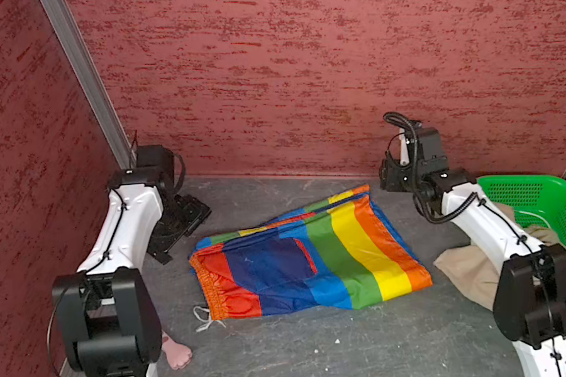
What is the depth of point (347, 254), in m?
1.059
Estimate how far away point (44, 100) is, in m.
0.889
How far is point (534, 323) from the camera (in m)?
0.620
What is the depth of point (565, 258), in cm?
62.0
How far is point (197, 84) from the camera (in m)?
1.044
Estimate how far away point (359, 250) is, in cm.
106.5
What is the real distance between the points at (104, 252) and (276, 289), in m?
0.435
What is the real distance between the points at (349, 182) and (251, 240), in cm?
34.7
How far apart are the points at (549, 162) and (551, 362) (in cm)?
75.7
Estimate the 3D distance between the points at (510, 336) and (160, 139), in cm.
95.2
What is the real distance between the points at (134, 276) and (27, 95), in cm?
55.4
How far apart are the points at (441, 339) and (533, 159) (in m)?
0.601
